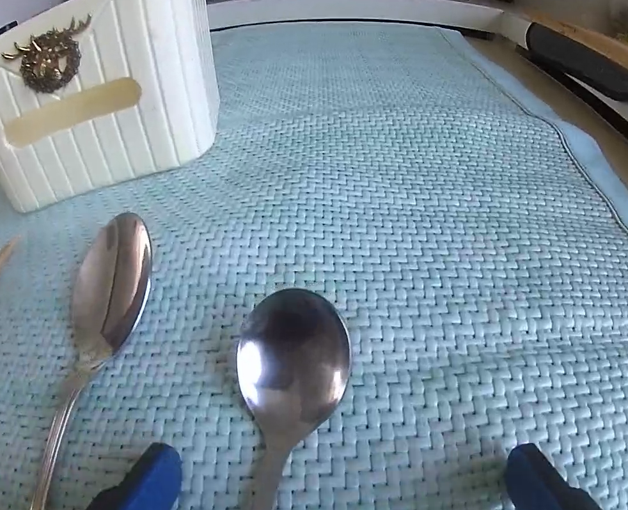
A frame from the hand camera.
1. From the camera, how far is the spot at pixel (139, 275)?
Maybe 14.3cm.
2. Need depth of the oval steel spoon seen at (108, 297) from the camera.
13.7cm or so.
3. how far apart the oval steel spoon seen at (108, 297) and the round-bowled steel spoon seen at (284, 399)
About 8.2cm, straight-line.
4. Find the depth of the round-bowled steel spoon seen at (284, 399).
Close to 10.7cm.
5. Could you figure out which of the spot at pixel (41, 392) and the spot at pixel (227, 147) is farther away?
I'd go with the spot at pixel (227, 147).
